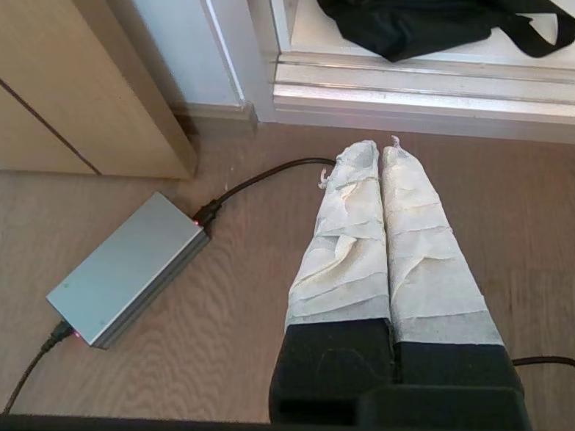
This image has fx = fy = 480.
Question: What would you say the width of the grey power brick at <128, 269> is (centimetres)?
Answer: I'd say 11.2 centimetres.

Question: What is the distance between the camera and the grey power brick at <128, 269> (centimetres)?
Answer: Somewhere near 68.5 centimetres.

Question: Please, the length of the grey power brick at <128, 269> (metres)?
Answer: Somewhere around 0.217 metres.

